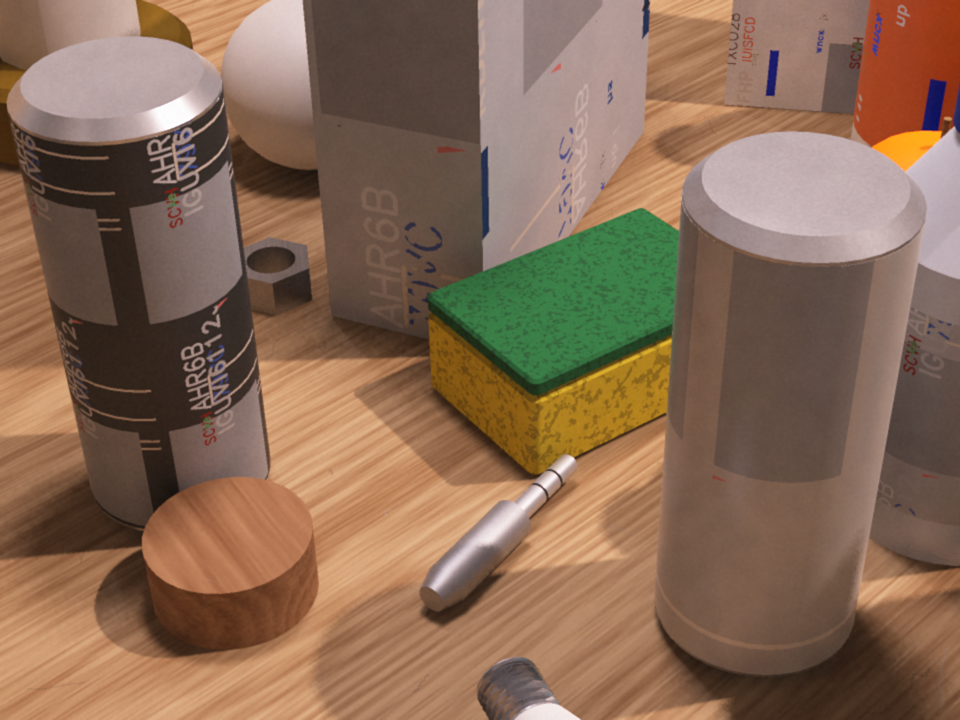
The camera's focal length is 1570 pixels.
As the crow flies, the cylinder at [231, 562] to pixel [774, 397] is 0.15 m.
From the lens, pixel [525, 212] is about 0.52 m away.
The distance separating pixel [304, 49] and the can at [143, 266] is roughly 0.20 m.
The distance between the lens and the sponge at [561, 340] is 0.46 m.
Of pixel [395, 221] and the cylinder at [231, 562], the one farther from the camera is pixel [395, 221].
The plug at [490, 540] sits 0.43 m from the camera.
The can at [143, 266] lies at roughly 0.39 m from the camera.
